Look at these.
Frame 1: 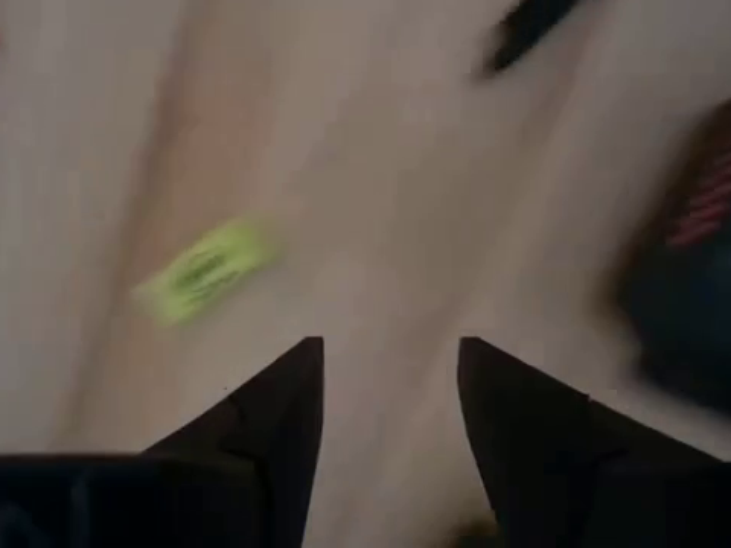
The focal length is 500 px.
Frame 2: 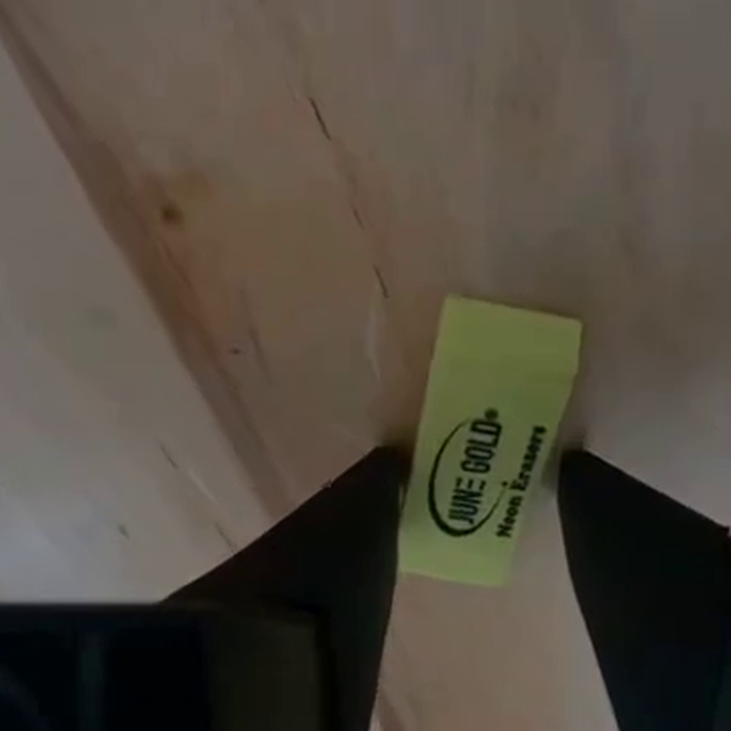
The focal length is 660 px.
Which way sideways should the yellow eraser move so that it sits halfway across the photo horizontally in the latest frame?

left

